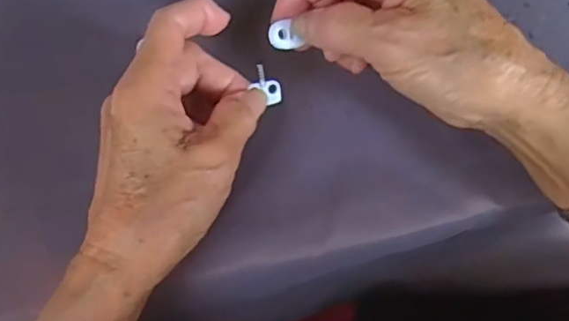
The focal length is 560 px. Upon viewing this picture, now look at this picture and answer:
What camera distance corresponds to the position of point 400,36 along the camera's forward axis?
10.30 inches

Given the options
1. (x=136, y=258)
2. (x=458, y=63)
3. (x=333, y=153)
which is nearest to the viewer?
(x=136, y=258)

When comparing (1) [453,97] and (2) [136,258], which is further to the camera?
(1) [453,97]

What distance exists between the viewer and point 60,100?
1.095ft

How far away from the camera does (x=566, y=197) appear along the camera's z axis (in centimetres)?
29.1

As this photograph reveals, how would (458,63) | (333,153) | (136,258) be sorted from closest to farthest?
1. (136,258)
2. (458,63)
3. (333,153)

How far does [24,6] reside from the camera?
1.121ft

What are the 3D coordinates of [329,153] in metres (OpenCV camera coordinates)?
(0.025, -0.004, 0.319)

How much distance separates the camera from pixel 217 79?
293 mm

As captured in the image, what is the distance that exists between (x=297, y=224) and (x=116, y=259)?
107 mm

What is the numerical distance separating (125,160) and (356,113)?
5.75 inches

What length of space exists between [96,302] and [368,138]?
17.4cm

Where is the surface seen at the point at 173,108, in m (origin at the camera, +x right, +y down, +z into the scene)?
(-0.050, -0.023, 0.251)

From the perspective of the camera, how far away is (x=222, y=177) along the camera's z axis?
25.2 centimetres

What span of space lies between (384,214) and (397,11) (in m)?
0.108

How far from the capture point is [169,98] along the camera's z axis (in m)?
0.251

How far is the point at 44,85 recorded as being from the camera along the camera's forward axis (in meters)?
0.333

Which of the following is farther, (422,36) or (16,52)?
(16,52)

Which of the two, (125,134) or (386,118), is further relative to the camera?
(386,118)

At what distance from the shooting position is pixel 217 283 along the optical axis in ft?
0.956

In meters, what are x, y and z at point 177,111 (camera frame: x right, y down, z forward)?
(-0.049, -0.022, 0.252)

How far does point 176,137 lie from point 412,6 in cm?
12.3

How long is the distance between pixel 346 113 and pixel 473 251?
0.136m
